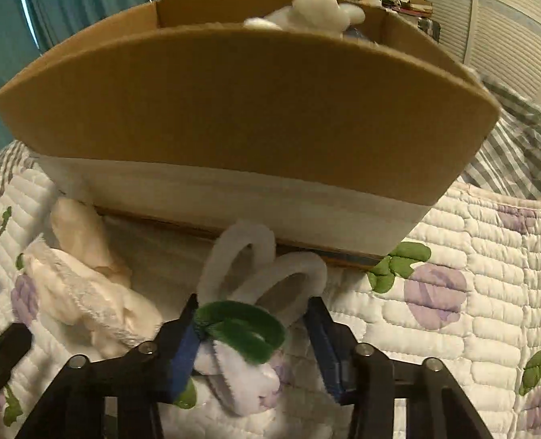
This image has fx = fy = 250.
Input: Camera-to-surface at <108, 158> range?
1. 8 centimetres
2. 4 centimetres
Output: 1
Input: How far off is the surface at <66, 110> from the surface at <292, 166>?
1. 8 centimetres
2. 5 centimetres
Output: 1
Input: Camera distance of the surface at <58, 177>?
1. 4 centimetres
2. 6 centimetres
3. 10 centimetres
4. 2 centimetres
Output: 3
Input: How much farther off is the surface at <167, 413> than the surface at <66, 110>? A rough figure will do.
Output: 3 centimetres.
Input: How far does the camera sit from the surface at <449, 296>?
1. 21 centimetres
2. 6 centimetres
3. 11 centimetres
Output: 3
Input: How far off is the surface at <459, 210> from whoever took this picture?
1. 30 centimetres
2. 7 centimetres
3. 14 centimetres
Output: 3
